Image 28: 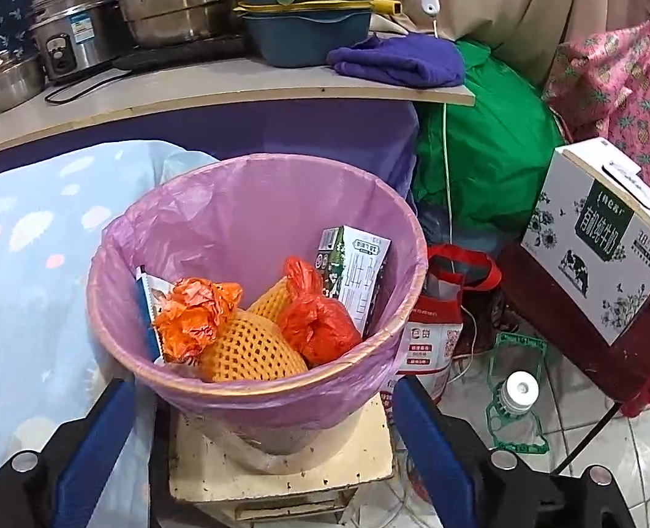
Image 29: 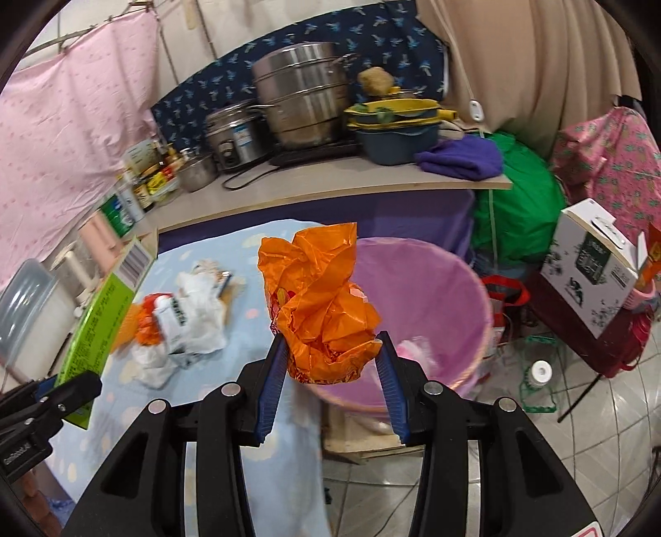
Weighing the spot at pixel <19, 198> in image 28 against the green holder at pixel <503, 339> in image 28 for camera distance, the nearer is the spot at pixel <19, 198> in image 28.
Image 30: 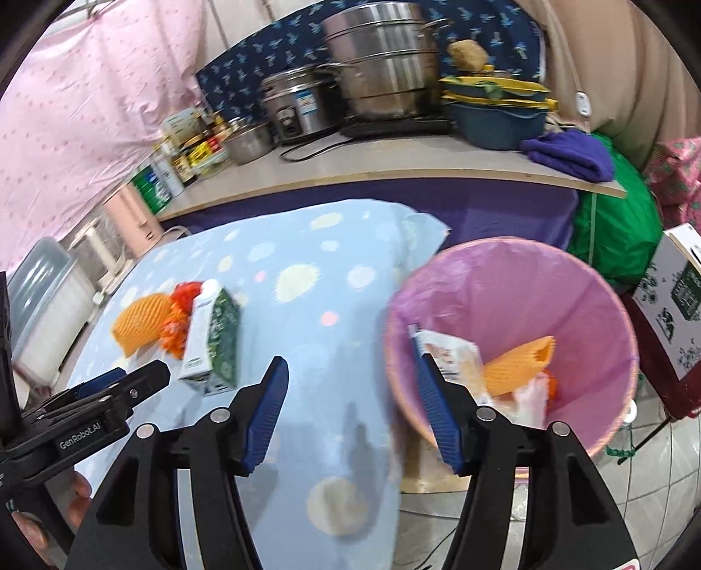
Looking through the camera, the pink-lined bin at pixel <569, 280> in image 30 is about 23.0 cm away.
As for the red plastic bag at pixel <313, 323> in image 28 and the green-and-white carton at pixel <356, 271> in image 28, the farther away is the green-and-white carton.
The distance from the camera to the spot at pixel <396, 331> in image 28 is 20.3 cm.
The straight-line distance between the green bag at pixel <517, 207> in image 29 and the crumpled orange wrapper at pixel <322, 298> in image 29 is 64.7 cm.
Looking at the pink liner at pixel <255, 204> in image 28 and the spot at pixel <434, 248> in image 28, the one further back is the spot at pixel <434, 248> in image 28.
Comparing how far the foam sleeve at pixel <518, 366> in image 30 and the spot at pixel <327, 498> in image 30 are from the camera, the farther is the foam sleeve at pixel <518, 366> in image 30.
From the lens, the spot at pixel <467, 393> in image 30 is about 8.5 cm away.
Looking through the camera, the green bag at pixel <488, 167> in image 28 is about 61.0 cm away.
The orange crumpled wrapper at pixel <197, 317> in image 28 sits 22.6 cm from the camera.
